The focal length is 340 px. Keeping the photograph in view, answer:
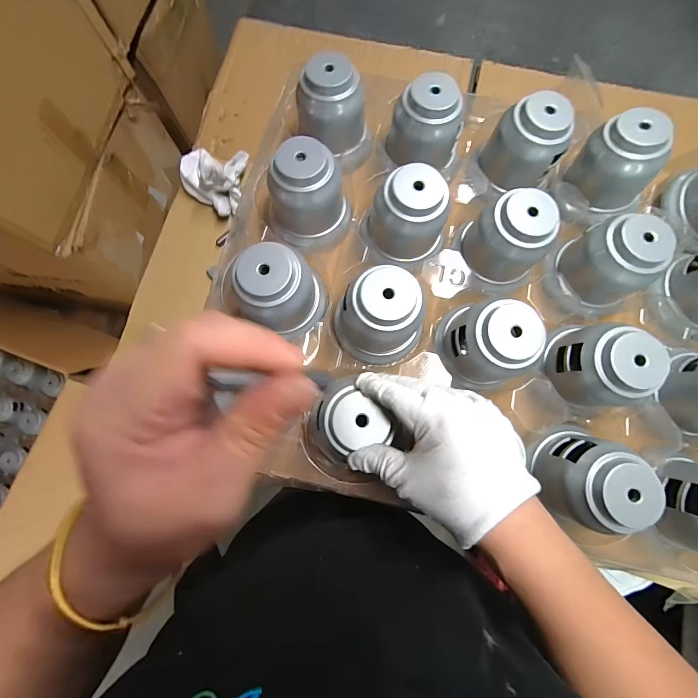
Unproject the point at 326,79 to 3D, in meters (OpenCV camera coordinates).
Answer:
(-0.022, -0.272, 0.342)

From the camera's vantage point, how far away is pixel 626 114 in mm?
326

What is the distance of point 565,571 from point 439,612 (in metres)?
0.084

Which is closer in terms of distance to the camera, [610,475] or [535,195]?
[610,475]

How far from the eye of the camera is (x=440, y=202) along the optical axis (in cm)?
30.6

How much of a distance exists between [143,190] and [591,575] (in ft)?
3.717

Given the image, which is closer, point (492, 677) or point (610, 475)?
point (492, 677)

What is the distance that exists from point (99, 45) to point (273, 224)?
75.7 centimetres

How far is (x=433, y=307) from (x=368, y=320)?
11.2 cm

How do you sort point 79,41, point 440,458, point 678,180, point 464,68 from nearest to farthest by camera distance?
point 440,458 < point 678,180 < point 464,68 < point 79,41

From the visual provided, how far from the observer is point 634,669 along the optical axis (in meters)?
0.188

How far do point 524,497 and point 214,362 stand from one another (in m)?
0.202

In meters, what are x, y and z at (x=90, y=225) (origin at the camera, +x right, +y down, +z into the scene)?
(-0.584, -0.278, 0.769)

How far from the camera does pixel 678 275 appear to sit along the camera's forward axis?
35.4 centimetres

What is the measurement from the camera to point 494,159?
367 millimetres

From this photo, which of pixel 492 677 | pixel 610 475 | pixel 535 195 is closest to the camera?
pixel 492 677

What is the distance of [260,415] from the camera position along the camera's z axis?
0.112m

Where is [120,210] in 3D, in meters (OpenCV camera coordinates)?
(-0.566, -0.344, 0.844)

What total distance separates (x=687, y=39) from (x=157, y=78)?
1.281m

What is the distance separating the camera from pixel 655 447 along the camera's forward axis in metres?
0.322

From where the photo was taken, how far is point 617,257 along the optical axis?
12.09 inches

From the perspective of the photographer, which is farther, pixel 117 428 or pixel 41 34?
pixel 41 34

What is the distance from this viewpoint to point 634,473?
0.259 metres
